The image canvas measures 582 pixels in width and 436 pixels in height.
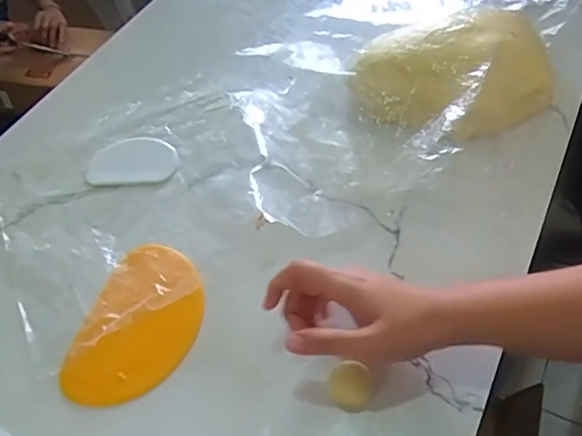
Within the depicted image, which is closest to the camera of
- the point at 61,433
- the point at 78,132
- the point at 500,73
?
the point at 61,433

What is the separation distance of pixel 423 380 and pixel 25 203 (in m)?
0.434

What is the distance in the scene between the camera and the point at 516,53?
1.874ft

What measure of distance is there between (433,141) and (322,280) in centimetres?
19.5

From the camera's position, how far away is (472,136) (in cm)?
52.3

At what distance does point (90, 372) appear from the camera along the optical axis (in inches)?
17.78

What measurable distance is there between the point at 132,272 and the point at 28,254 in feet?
0.375

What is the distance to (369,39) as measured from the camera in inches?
23.98

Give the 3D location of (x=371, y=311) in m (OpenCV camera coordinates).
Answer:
(0.056, 0.066, 0.390)

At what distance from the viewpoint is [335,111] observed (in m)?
0.600

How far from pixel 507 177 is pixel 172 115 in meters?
0.371

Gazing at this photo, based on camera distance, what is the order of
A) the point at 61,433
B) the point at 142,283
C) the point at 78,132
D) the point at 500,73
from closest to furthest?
the point at 61,433 < the point at 142,283 < the point at 500,73 < the point at 78,132

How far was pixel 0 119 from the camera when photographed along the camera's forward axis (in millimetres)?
1204

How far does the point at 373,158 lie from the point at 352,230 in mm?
80

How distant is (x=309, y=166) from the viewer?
1.874 ft

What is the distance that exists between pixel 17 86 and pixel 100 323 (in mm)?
867

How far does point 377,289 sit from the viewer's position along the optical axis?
39.6 cm

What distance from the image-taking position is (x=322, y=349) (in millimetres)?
387

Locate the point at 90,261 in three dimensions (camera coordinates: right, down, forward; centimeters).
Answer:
(-18.9, 4.1, 52.6)

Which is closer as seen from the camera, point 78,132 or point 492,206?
point 492,206

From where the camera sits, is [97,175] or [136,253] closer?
[136,253]

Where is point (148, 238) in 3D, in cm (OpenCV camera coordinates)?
(-13.8, 2.0, 53.6)

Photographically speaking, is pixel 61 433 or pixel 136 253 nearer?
pixel 61 433
